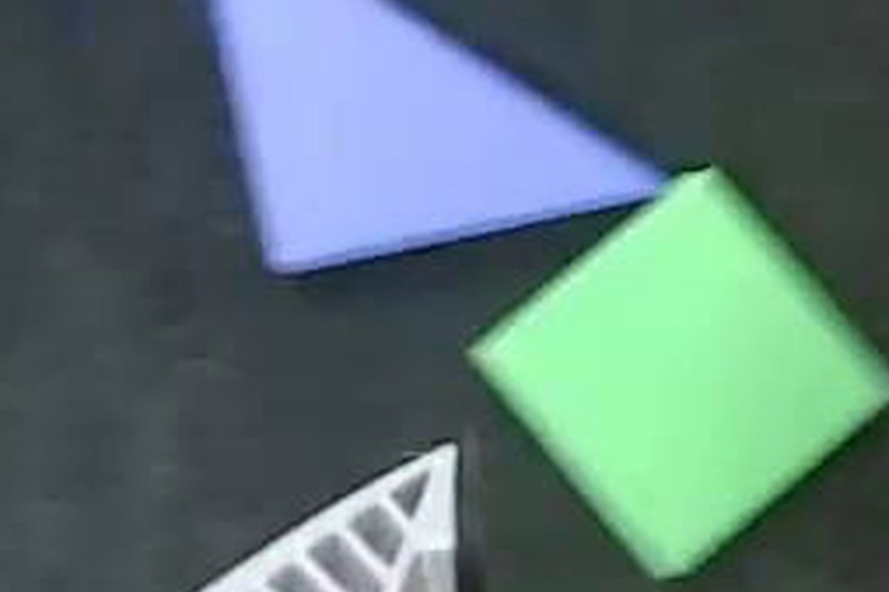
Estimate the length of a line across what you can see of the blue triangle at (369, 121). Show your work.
Physical size ≈ 3.5 cm
Opposite edges: (277, 267), (431, 25)
Size in pixels = sqrt((431 - 277)^2 + (267 - 25)^2) = 287 px
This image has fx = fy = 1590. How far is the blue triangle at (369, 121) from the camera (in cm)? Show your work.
Distance from the camera = focal length * physical size / size in pixels = 1590 * 3.5 / 287 = 19.4 cm
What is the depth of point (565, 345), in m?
0.190
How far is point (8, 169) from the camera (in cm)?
19.1
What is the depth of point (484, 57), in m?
0.193
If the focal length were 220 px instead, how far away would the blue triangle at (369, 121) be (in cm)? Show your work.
Distance from the camera = focal length * physical size / size in pixels = 220 * 3.5 / 287 = 2.7 cm
